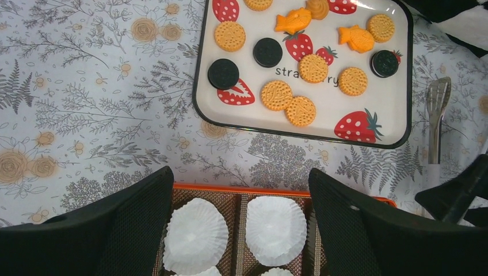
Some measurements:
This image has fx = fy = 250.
1. From the black cookie near x=268, y=51, is the gripper toward the right or left edge of the image?
A) right B) left
B
2. What's the sideways direction that gets the gripper clear of the strawberry-print tray near x=231, y=108?
A) left B) right
B
3. After a forward step of 40 centimetres, would the gripper's fingertips sit beyond the strawberry-print tray near x=231, y=108?
A) Yes B) No
A
